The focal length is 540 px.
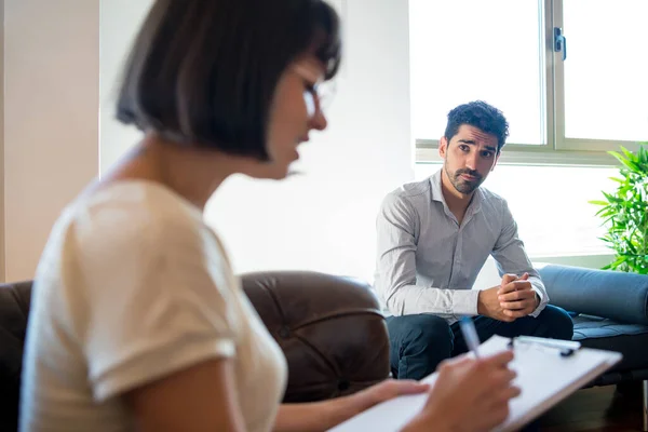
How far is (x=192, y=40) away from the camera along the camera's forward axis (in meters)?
0.52

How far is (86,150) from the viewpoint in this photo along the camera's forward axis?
1.71 metres

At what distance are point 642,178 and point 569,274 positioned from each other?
94 cm

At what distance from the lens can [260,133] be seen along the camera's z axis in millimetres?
545

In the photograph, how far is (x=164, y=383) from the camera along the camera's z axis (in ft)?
1.38

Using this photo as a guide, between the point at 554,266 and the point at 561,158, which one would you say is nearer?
the point at 554,266

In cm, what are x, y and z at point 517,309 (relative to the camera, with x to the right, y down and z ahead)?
(62, 30, 171)

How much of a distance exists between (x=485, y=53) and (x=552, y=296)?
4.69 feet

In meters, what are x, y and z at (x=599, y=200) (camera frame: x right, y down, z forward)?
(1.67, -0.10, 3.25)

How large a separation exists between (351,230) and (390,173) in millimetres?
330

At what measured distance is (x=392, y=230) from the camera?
193 cm

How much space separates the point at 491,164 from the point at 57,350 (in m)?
1.87

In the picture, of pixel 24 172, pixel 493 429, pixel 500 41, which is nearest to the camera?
pixel 493 429

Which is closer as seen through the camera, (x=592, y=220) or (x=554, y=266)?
(x=554, y=266)

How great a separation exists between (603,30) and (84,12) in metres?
3.14

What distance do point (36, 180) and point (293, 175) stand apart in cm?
125

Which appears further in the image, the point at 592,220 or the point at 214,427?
the point at 592,220

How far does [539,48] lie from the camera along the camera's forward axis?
127 inches

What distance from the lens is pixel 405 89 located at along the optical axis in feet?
8.25

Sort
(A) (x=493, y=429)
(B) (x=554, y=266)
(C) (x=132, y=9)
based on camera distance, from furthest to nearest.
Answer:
1. (B) (x=554, y=266)
2. (C) (x=132, y=9)
3. (A) (x=493, y=429)

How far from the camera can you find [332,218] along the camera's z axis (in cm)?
237

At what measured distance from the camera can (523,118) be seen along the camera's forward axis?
3.22 metres

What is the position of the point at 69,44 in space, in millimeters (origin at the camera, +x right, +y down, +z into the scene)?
(-798, -537, 1681)
